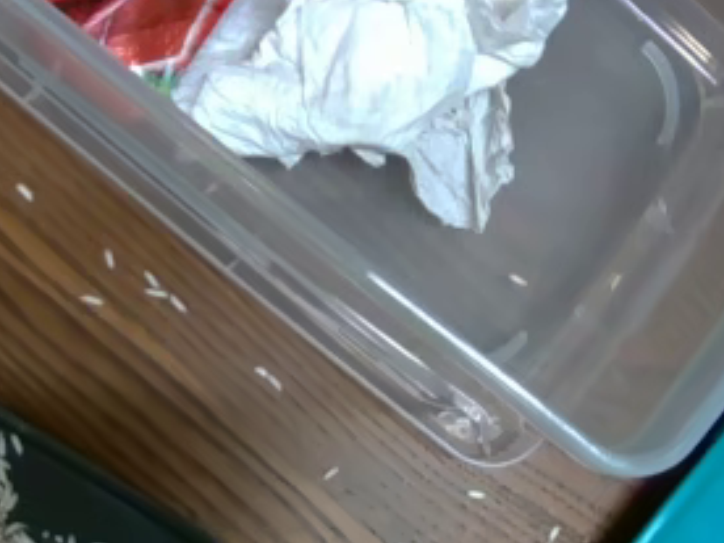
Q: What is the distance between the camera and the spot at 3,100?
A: 279 mm.
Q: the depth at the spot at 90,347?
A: 271 mm.
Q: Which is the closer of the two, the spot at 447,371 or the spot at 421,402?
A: The spot at 447,371.
